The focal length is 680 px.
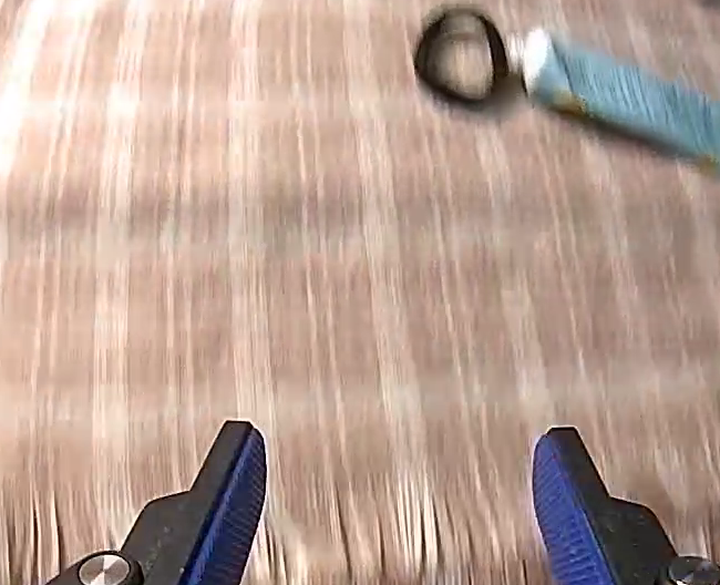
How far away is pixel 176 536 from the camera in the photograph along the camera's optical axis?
0.086 m

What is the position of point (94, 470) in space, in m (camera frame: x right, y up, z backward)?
(-0.068, -0.046, -0.162)

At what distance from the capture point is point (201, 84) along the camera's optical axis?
208mm

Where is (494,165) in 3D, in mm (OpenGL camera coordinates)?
(43, 41, -214)

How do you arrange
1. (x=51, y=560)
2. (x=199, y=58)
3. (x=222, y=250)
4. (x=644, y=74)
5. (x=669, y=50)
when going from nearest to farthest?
(x=51, y=560), (x=222, y=250), (x=199, y=58), (x=644, y=74), (x=669, y=50)

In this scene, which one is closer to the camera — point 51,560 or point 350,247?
point 51,560

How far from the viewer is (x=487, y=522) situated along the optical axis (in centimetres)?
17.3

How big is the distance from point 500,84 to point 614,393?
0.110 m

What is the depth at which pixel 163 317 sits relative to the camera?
17.9 cm

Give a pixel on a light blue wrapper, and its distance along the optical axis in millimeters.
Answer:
(647,108), 228 millimeters

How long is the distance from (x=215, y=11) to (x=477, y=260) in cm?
12.5

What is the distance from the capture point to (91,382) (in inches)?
6.67

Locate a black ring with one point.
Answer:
(458, 57)

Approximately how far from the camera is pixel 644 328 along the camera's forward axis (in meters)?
0.203

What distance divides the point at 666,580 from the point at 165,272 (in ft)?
0.490

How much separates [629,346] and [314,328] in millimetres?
97

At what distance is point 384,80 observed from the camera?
0.723 ft

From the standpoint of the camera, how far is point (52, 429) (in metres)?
0.163

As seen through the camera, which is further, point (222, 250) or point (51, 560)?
point (222, 250)
